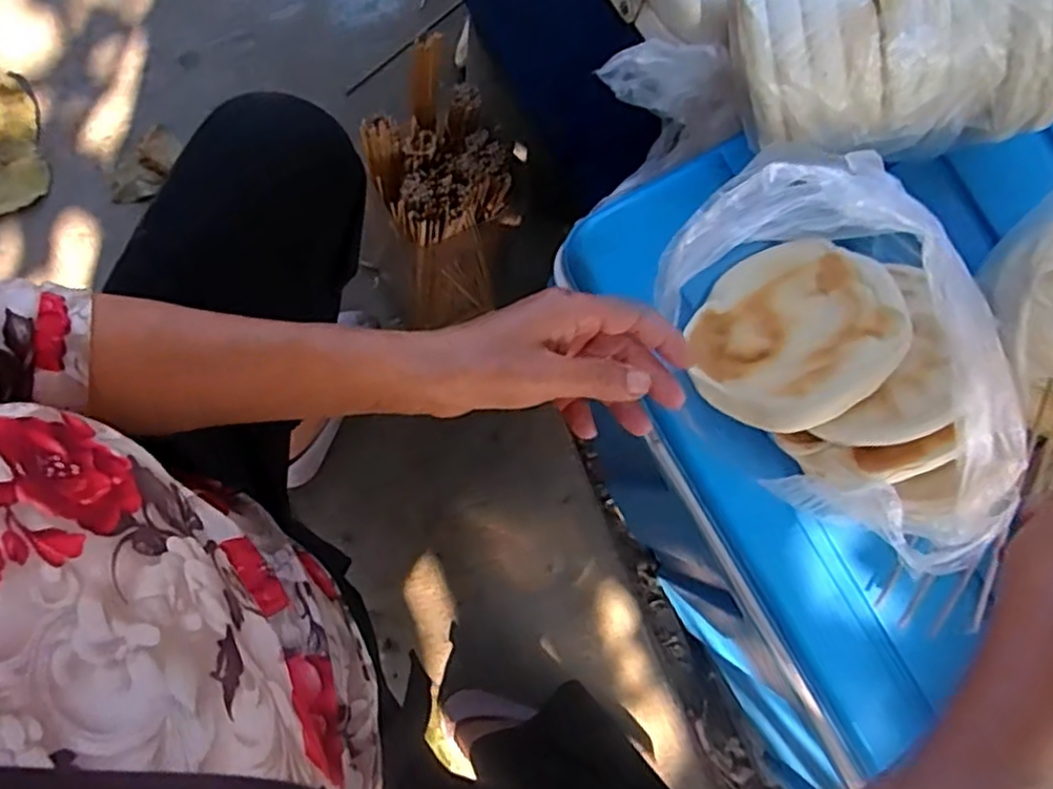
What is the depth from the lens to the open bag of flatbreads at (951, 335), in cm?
39.7
